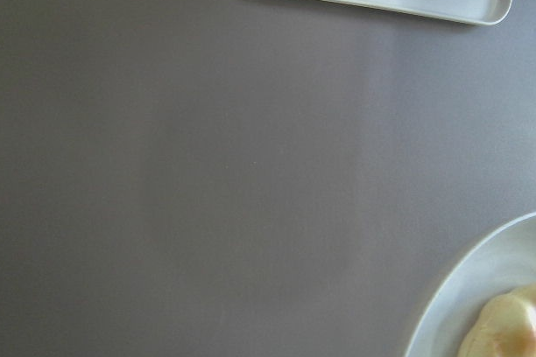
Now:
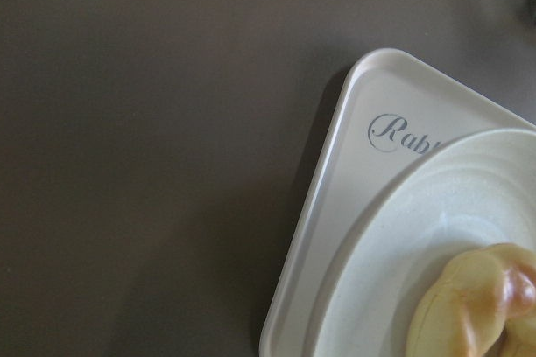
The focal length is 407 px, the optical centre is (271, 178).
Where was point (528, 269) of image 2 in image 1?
out of view
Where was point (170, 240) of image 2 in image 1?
out of view
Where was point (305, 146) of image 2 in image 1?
out of view
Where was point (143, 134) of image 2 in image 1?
out of view
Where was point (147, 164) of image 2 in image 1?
out of view
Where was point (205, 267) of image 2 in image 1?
out of view
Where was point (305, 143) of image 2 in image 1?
out of view
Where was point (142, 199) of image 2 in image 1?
out of view
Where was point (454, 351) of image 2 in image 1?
out of view
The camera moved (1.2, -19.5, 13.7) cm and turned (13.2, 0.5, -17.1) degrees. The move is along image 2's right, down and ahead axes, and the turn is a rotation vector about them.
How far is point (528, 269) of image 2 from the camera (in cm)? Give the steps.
Same point in image 1: out of view, so can't triangulate
Estimated depth: about 18.9 cm
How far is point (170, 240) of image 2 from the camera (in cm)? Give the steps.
Same point in image 1: out of view, so can't triangulate
Estimated depth: about 22.4 cm
